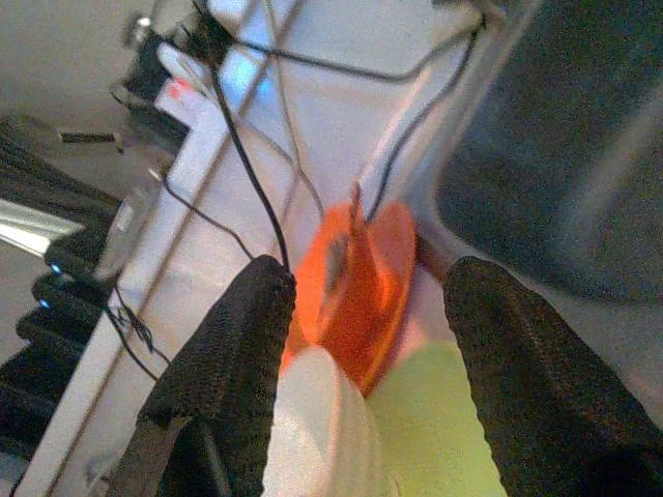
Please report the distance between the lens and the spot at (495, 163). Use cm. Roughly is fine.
42 cm.
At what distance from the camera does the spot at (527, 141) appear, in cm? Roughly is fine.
42 cm.
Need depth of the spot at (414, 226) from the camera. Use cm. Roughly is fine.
39 cm.
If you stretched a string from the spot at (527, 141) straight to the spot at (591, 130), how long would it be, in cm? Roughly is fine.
7 cm.
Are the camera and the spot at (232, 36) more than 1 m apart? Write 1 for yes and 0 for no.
0
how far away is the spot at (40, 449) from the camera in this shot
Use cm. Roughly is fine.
56 cm.
